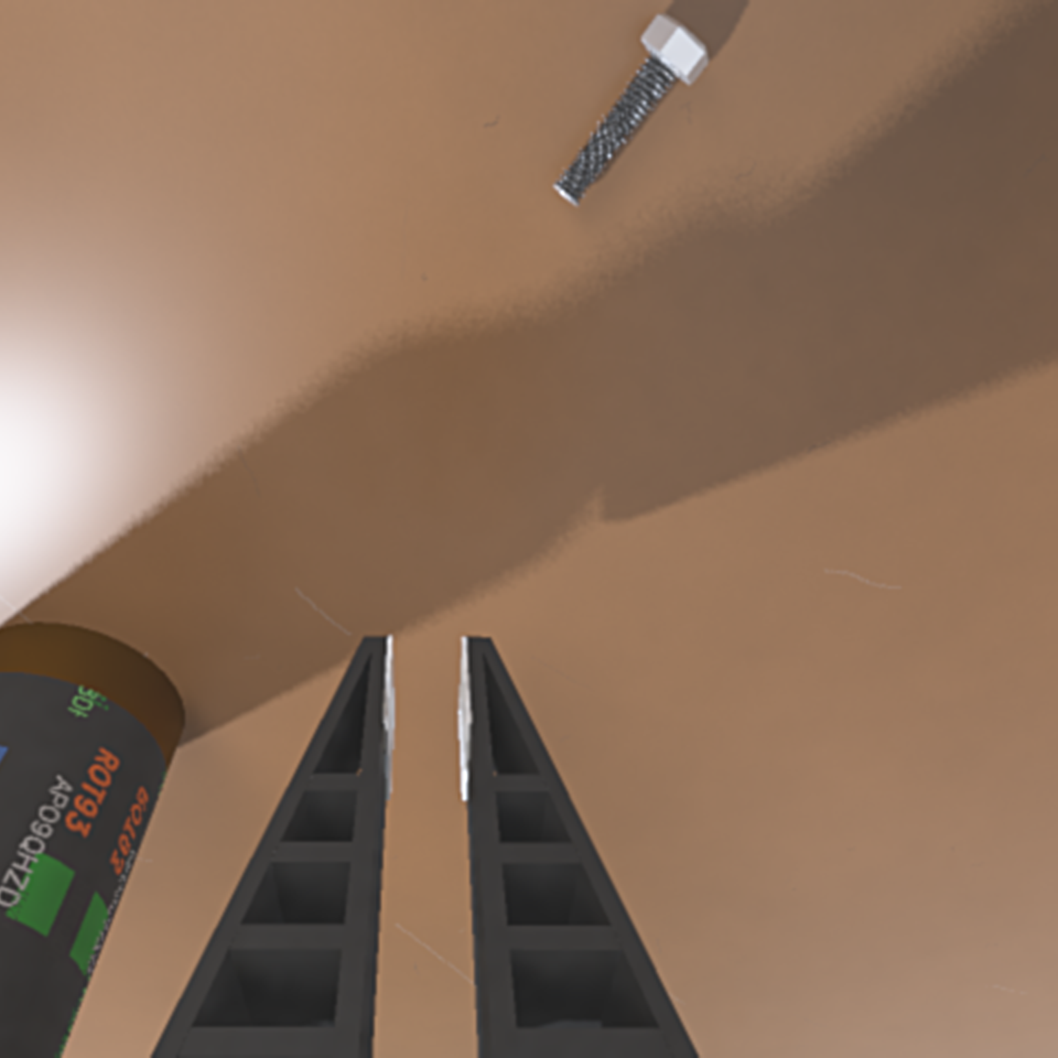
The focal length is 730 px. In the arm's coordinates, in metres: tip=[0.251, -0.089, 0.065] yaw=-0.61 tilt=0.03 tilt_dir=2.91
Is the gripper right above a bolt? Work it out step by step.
Bolt: at (644, 87)
Spot straight below the gripper: (431, 561)
Gap right in the picture: about 0.028 m
Gap up in the picture: about 0.083 m
Picture right, in the arm's axes = (cos(yaw), sin(yaw)) = (cos(-0.61), sin(-0.61)) = (0.820, -0.573)
Picture up, in the arm's axes = (-sin(yaw), cos(yaw)) = (0.573, 0.820)
Move = gap right * picture right + gap up * picture up = 0.028 * (0.820, -0.573) + 0.083 * (0.573, 0.820) = (0.071, 0.052) m
Target = tip + move = (0.251, -0.089) + (0.071, 0.052) = (0.322, -0.037) m
Length of the move = sqrt(0.071^2 + 0.052^2) = 0.088 m
Lined up (within 0.02 m)? 0.088 >= 0.02, so no
